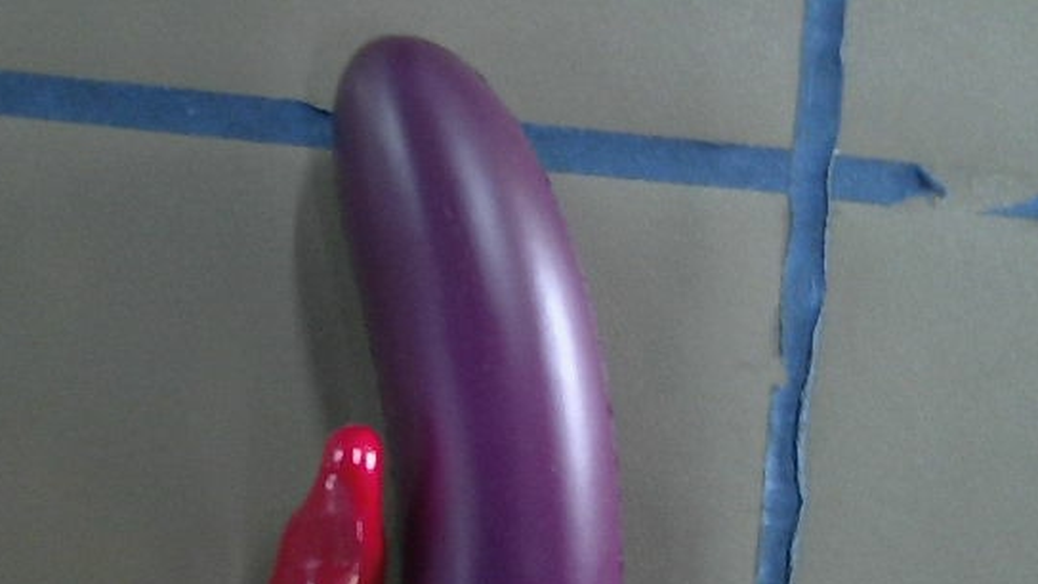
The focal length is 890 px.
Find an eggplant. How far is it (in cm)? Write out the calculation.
Position in the image: (477, 308)
Edges: (392, 456), (610, 432)
Size in pixels = √((610 − 392)² + (456 − 432)²) = 219 px
Actual size ≈ 4.2 cm
Depth = focal length × actual size ÷ size in pixels = 890 × 4.2 ÷ 219 = 17.1 cm
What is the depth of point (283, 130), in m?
0.193
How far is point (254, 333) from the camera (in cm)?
19.2
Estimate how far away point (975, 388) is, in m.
0.195
